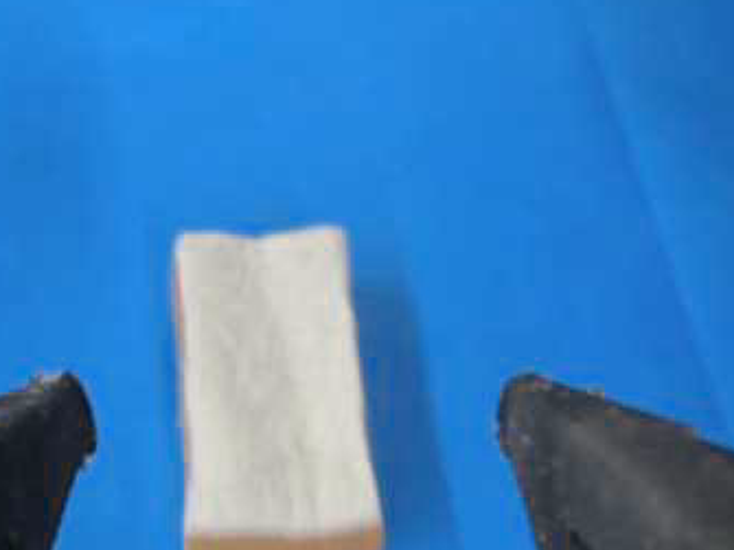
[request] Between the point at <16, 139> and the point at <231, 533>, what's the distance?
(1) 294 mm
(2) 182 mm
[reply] (2) 182 mm
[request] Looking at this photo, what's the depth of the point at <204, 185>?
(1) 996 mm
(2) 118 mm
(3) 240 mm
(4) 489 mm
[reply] (4) 489 mm
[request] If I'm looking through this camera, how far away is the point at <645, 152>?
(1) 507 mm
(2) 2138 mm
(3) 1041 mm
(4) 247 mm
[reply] (1) 507 mm
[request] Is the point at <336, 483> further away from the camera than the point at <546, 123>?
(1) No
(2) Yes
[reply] (1) No
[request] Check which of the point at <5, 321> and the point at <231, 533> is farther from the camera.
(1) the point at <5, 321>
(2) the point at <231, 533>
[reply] (1) the point at <5, 321>
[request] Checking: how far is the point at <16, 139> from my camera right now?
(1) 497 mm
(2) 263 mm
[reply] (1) 497 mm
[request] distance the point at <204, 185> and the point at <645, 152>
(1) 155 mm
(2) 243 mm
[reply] (1) 155 mm
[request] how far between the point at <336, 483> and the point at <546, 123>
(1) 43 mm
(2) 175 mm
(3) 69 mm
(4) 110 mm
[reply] (2) 175 mm
